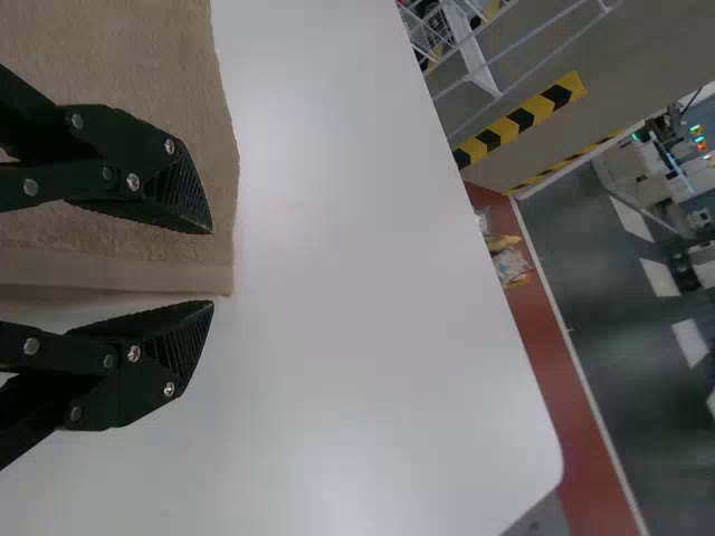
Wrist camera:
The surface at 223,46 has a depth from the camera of 0.36 m.
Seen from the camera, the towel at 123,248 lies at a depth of 0.23 m.
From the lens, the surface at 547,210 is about 3.68 m away.
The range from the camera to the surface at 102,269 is 0.22 m.
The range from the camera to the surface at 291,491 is 0.24 m.
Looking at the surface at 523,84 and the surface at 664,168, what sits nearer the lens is the surface at 523,84.
